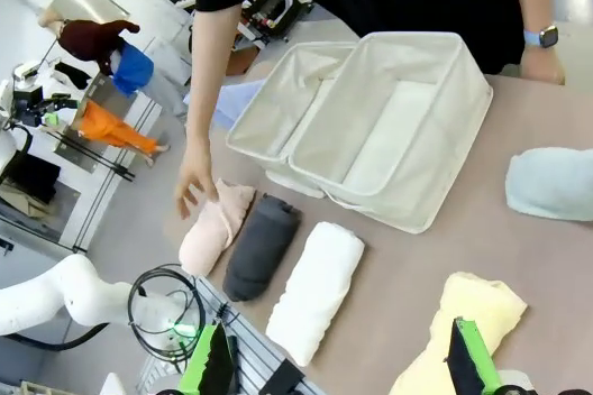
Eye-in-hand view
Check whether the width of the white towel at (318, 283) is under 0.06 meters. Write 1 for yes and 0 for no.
0
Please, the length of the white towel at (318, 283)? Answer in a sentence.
The object referred to as the white towel at (318, 283) is roughly 0.210 meters long.
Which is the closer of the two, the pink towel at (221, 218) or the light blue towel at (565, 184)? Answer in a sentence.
Looking at the pink towel at (221, 218) and the light blue towel at (565, 184), what sits nearer the lens is the light blue towel.
